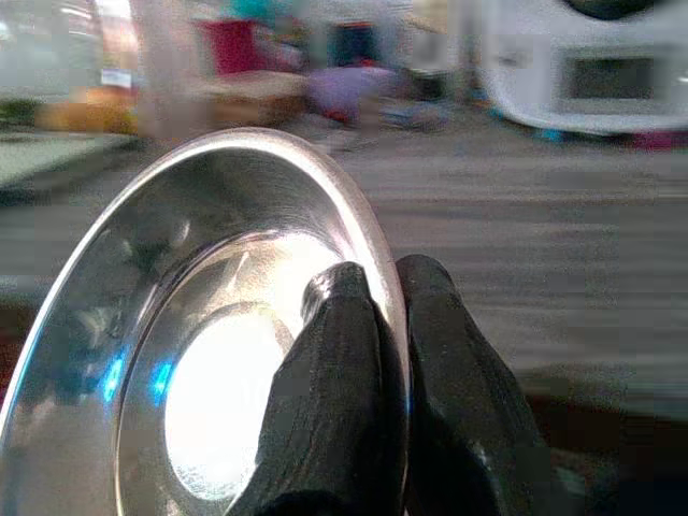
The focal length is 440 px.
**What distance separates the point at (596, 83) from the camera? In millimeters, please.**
446 mm

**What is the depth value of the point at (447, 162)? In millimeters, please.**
419 mm

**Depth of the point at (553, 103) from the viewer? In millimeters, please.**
461 mm

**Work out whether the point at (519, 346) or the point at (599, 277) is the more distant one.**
the point at (599, 277)

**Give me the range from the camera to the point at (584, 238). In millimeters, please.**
264 mm

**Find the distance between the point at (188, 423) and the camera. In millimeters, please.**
139 mm

